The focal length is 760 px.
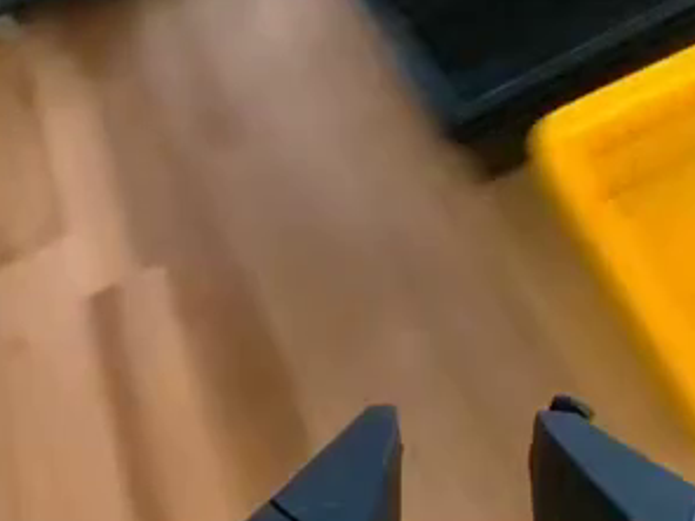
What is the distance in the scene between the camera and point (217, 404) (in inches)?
13.83

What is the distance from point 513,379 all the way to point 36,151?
304 millimetres

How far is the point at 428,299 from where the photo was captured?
348 mm

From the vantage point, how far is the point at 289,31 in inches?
17.55

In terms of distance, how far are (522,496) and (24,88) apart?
37.9 cm

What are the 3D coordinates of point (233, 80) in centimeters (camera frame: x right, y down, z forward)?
(-6.3, -10.0, 44.0)

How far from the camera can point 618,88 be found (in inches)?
9.31

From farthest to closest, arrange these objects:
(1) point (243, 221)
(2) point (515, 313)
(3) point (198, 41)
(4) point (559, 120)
1. (3) point (198, 41)
2. (1) point (243, 221)
3. (2) point (515, 313)
4. (4) point (559, 120)

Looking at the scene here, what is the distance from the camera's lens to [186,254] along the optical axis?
39.4 centimetres

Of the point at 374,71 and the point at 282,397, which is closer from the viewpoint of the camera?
the point at 282,397

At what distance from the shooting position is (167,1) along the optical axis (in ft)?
1.587

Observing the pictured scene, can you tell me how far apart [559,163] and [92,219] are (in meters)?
0.276

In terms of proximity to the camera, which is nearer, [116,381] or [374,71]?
[116,381]

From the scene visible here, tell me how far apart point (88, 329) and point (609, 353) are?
0.825 feet

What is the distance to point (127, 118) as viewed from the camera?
44.7 centimetres

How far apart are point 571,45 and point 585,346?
0.140 m

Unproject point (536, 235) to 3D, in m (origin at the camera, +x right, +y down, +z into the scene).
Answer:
(0.088, -0.011, 0.349)

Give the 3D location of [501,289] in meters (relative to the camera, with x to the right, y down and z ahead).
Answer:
(0.070, 0.014, 0.342)

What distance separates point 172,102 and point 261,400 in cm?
19.1

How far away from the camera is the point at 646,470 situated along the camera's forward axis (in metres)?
0.080

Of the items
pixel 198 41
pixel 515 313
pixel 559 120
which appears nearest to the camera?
pixel 559 120

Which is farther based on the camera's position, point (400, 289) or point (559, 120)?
point (400, 289)

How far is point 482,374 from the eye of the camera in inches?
12.83
